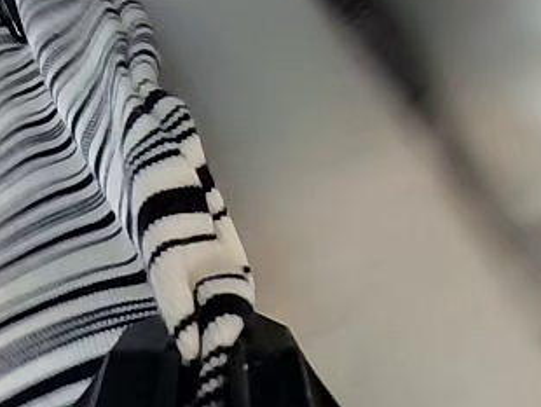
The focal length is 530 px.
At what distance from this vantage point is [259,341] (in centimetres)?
6.9

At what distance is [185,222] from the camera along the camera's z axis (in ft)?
0.266

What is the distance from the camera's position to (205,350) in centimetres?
6.9

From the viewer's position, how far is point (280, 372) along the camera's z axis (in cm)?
6.5

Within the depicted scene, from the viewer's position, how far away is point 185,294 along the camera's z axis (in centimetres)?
7.4

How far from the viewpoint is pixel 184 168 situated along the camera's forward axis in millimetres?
88

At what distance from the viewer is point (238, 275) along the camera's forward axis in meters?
0.078
